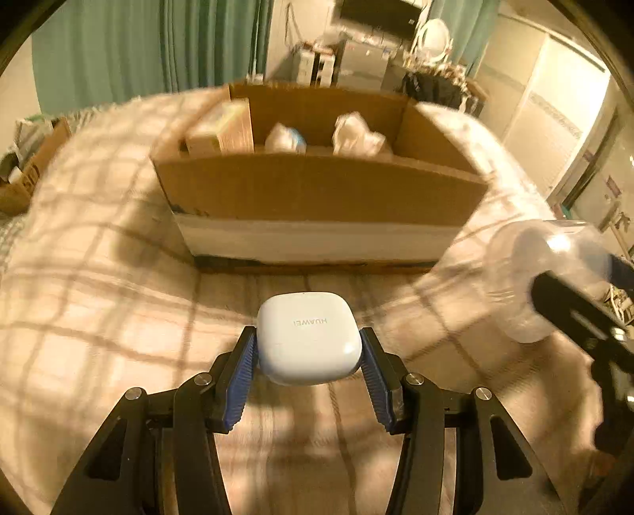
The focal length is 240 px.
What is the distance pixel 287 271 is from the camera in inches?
7.84

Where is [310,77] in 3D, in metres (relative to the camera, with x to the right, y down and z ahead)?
(0.018, -1.453, 1.407)

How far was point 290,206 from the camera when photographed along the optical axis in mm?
136

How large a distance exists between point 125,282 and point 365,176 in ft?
0.539

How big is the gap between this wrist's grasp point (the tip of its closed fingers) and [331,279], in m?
0.083

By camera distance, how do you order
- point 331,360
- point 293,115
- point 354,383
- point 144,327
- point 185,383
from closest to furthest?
point 185,383 → point 331,360 → point 144,327 → point 354,383 → point 293,115

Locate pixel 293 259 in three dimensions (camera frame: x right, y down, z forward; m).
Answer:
(-0.011, -0.008, 0.174)

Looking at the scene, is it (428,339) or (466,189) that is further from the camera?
(428,339)

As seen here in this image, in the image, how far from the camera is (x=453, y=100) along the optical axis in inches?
38.38

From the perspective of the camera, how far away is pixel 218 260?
0.585ft

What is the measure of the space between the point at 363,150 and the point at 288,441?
0.257m

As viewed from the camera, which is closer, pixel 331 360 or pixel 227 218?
pixel 331 360

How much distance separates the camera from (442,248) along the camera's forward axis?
7.10 inches

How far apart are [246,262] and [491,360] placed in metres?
0.188

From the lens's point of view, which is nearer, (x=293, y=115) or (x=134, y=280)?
(x=134, y=280)

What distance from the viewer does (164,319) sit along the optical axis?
130 mm

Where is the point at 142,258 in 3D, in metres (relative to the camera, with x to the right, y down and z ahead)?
(-0.122, -0.009, 0.150)

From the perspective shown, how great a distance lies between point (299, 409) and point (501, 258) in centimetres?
21.1

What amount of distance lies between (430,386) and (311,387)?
0.085m

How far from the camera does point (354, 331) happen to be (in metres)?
0.108

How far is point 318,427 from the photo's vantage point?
4.60 inches

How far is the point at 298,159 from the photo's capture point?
0.371 feet

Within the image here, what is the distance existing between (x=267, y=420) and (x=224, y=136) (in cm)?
17.7

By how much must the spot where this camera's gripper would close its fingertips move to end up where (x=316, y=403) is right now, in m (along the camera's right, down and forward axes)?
(0.005, 0.044, -0.001)

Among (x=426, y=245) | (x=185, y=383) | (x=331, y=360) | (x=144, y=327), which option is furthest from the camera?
(x=426, y=245)

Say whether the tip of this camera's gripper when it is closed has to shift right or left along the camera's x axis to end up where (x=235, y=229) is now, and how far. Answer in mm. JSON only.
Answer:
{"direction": "left", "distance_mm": 46}

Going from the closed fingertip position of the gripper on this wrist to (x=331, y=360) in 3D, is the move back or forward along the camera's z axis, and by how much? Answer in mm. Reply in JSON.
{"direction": "back", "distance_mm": 33}
